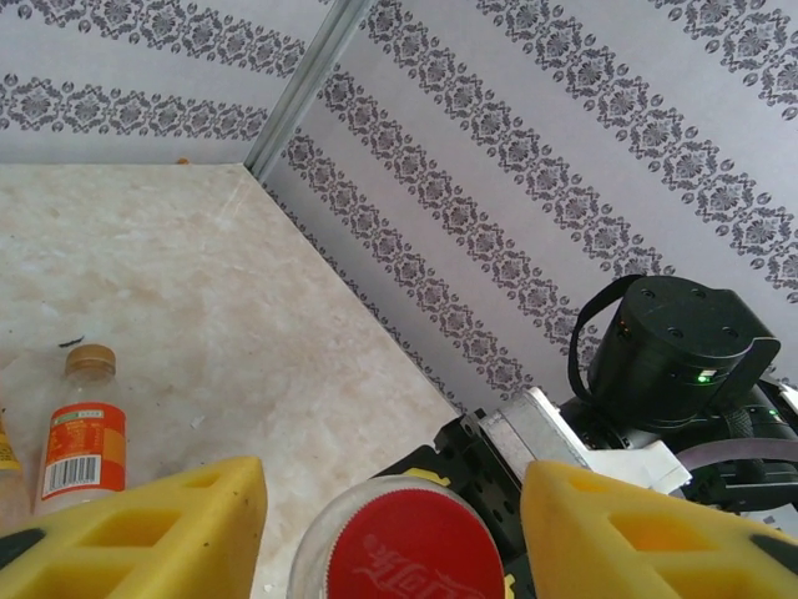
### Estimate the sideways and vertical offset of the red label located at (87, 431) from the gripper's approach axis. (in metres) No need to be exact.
Left by 0.24 m and down by 0.18 m

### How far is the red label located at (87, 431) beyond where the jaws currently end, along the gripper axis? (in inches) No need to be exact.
About 9 in

